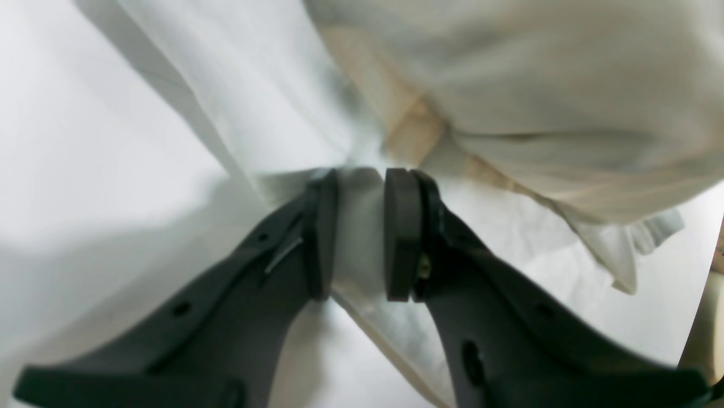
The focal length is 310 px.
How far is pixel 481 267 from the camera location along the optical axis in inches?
2.78

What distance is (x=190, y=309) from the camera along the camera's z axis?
0.06 m

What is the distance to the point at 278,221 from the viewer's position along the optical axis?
8.6cm
